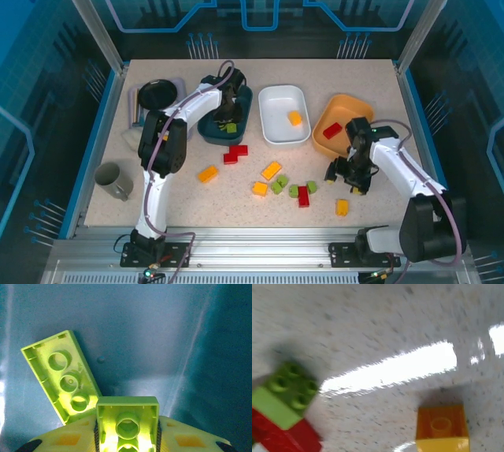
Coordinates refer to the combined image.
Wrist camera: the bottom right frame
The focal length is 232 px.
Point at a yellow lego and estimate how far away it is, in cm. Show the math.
Pixel: (442, 441)
Edges: (415, 443), (469, 440)
Apparent size = sqrt((469 - 415)^2 + (443 - 440)^2) = 54 px
Actual size: about 3.1 cm
Distance = focal length * actual size / apparent size = 232 * 3.1 / 54 = 13.3 cm
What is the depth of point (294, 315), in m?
0.14
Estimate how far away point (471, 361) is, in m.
0.14
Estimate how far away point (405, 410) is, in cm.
16.8
